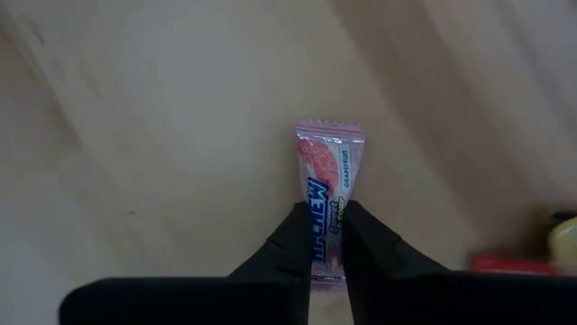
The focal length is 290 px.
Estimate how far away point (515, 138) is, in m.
0.10
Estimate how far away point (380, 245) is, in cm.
7.1
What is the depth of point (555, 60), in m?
0.10
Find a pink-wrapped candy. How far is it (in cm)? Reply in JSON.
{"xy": [331, 141], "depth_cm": 10.1}
